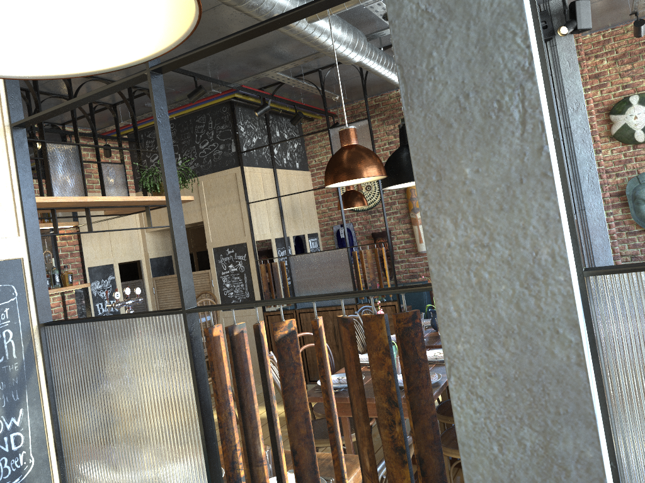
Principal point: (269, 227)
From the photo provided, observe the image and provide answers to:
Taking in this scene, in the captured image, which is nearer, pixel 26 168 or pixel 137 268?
pixel 26 168

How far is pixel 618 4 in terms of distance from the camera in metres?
5.28

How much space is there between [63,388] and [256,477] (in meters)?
0.74

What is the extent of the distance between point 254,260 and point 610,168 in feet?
13.2

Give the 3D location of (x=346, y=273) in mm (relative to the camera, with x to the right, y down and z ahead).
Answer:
(799, 482, 5800)

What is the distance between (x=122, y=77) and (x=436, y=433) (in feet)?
15.4

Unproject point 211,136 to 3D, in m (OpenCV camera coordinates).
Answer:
(-0.70, -1.08, 6.60)

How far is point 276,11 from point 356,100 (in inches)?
172

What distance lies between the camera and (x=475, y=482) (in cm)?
99

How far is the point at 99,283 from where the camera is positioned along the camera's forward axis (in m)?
6.54

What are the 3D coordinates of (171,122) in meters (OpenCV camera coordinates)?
(-1.23, -1.31, 6.91)

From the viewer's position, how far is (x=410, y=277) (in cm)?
723

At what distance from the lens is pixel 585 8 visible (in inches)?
184

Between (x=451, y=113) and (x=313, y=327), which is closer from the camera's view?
(x=451, y=113)

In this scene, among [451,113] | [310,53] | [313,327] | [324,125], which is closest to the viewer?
[451,113]

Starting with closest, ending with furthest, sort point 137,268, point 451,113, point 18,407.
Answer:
point 451,113 < point 18,407 < point 137,268

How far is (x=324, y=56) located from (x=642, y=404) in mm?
4915

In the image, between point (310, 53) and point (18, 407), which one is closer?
point (18, 407)

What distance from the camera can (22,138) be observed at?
186 centimetres

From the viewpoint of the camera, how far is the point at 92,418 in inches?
67.6

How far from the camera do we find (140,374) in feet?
5.26

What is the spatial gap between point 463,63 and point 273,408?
907 mm

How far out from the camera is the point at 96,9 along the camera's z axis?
0.81 metres
